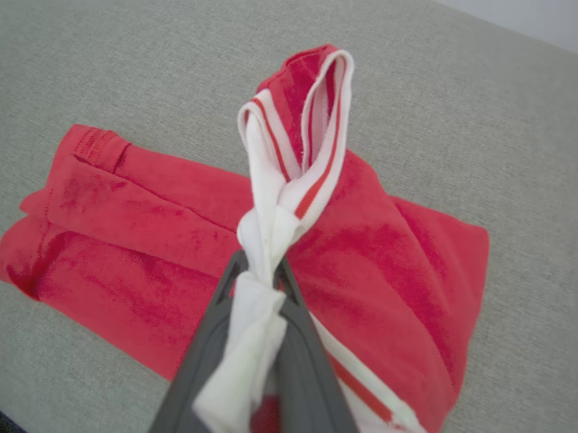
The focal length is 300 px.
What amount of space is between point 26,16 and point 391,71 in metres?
0.320

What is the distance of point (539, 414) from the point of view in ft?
0.557

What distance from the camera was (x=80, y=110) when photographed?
0.200 m

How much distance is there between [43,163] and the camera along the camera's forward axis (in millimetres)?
188

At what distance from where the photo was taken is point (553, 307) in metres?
0.189

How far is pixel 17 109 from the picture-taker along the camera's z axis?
19.9 centimetres

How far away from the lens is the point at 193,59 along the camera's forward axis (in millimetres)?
223

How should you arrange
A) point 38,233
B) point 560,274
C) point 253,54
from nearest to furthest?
1. point 38,233
2. point 560,274
3. point 253,54

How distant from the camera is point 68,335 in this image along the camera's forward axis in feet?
0.533

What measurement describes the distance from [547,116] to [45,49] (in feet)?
1.339

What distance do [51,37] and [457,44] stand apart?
1.137 feet

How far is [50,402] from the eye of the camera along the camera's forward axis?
0.152 meters

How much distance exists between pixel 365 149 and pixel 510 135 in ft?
0.377

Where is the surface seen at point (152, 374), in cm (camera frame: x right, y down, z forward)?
(-7.7, 9.0, 15.9)

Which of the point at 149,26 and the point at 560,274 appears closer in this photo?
the point at 560,274

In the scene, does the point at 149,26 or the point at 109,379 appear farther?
the point at 149,26

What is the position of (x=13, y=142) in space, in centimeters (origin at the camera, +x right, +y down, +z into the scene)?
(-19.9, -5.4, 19.1)

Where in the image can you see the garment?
(135,252)
